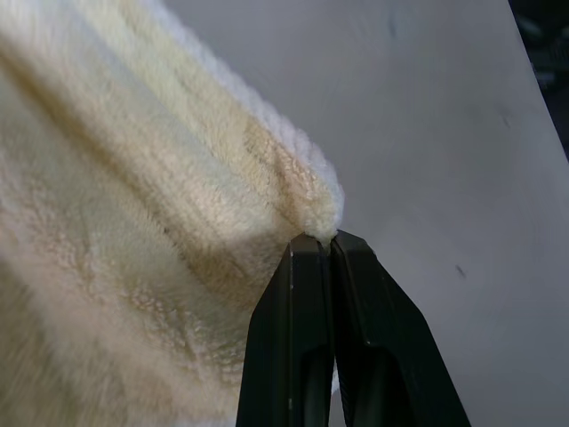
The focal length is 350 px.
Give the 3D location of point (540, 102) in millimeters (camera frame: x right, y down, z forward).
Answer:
(124, -54, 167)

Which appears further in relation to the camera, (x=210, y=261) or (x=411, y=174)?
(x=411, y=174)

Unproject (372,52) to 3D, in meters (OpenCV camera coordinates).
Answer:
(0.037, -0.069, 0.148)

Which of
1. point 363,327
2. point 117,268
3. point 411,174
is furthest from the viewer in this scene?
point 411,174

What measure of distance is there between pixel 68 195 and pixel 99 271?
21mm

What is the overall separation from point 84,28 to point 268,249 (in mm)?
88

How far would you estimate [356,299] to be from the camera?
6.7 centimetres

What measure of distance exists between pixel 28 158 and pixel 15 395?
2.22 inches

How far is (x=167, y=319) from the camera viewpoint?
0.09 metres

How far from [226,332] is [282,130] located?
0.06m

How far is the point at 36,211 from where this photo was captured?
0.270ft

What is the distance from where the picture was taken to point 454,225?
146mm

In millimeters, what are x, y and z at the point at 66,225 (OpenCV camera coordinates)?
(-53, 3, 84)

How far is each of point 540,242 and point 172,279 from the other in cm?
16.1

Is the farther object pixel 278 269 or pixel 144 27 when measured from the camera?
pixel 144 27

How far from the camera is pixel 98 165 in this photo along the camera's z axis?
0.09 metres

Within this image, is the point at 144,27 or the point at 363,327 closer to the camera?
the point at 363,327

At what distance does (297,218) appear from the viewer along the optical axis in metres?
0.10

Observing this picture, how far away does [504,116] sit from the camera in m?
0.16

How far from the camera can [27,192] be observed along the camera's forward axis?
0.274 feet

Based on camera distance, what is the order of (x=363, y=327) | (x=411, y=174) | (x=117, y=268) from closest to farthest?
1. (x=363, y=327)
2. (x=117, y=268)
3. (x=411, y=174)

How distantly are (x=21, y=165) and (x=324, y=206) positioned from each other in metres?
0.08

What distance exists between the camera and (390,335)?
6.2 cm
